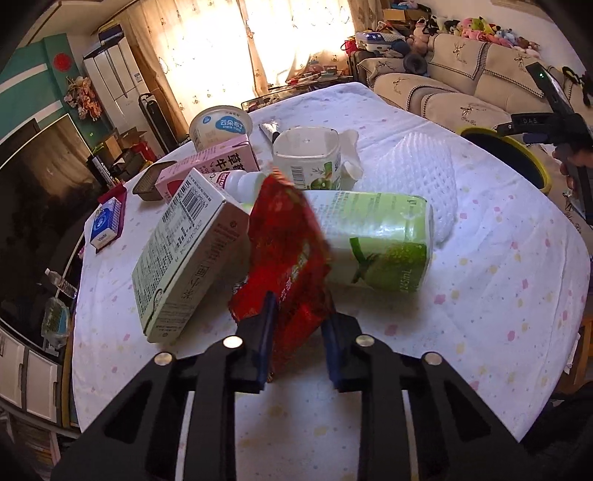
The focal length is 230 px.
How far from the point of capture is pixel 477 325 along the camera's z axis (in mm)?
109

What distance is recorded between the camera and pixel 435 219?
0.171 metres

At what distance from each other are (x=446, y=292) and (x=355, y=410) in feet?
0.324

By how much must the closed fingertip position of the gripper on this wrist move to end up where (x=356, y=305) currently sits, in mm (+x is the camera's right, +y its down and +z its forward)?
(42, 6, 14)

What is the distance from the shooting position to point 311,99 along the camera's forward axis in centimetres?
38.6

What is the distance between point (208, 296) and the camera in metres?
0.174

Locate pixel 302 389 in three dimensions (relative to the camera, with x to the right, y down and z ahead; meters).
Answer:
(0.005, 0.088, 0.117)

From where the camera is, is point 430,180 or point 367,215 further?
point 430,180

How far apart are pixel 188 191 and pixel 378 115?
33.0cm

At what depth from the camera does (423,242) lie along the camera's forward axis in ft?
0.324

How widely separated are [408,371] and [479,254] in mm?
138

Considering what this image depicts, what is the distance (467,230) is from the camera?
155mm

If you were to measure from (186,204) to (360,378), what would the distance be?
147 mm

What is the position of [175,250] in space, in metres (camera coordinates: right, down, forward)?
(-0.078, 0.004, 0.135)

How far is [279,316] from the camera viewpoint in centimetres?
10.5

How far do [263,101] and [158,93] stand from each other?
124.3 cm

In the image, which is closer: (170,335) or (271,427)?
(271,427)

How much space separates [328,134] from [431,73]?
2287mm

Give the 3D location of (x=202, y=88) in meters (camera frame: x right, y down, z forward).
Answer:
(-1.053, -1.799, 2.030)

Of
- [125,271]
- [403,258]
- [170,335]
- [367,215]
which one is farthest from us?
[125,271]

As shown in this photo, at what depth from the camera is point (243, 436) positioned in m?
0.101

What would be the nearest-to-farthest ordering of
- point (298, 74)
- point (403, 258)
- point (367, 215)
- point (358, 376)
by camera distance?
1. point (358, 376)
2. point (403, 258)
3. point (367, 215)
4. point (298, 74)

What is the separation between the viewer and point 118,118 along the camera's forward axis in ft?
4.963

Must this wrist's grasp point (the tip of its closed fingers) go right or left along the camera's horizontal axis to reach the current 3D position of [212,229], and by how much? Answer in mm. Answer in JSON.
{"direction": "left", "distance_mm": 47}

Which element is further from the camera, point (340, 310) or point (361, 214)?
point (340, 310)

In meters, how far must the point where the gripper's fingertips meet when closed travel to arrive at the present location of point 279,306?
0.026

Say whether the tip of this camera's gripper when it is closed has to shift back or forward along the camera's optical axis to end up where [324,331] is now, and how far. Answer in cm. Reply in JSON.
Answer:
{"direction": "back", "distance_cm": 3.9}
